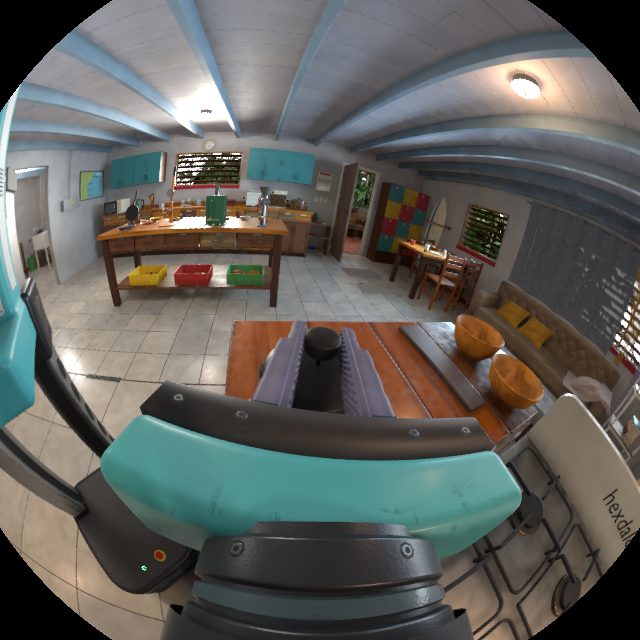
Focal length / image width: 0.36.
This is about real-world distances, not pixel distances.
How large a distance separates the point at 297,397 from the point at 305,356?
0.160 ft

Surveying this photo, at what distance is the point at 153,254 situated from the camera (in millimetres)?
3509

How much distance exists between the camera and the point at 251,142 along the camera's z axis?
10.971 feet

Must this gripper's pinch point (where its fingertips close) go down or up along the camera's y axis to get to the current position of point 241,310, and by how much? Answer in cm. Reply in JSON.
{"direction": "up", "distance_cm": 11.6}

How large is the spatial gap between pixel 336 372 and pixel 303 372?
0.029 metres

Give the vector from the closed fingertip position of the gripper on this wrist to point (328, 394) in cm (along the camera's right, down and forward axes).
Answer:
(0.5, 4.5, -3.0)

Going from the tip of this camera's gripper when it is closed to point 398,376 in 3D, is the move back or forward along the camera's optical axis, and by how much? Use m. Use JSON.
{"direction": "forward", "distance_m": 0.318}

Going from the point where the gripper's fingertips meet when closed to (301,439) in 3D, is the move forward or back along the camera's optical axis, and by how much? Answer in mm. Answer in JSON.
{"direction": "back", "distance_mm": 146}

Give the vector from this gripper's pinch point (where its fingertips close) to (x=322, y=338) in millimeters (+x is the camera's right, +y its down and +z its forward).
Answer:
(0, 0, -26)

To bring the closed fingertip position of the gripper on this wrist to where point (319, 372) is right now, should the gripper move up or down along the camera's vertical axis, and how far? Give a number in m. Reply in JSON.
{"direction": "down", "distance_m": 0.030}

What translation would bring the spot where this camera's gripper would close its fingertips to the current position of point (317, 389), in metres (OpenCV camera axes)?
(-0.004, 0.041, -0.028)

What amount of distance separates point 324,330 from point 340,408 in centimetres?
6.5

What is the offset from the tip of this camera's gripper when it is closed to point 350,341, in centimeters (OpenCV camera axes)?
(2.1, 0.1, -3.5)

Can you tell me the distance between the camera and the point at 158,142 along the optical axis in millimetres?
2745

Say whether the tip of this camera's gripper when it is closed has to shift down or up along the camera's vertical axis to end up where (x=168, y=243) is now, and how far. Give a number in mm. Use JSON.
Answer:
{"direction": "up", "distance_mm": 765}

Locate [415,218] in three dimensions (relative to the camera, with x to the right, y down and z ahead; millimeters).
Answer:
(2157, -2292, 4542)

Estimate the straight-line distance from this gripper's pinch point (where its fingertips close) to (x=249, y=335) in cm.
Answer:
40.9

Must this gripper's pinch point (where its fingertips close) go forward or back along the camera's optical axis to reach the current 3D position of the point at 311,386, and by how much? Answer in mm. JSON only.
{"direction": "back", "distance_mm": 26}

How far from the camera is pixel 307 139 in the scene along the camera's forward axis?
3548 mm

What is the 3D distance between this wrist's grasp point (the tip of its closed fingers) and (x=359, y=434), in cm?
14.3
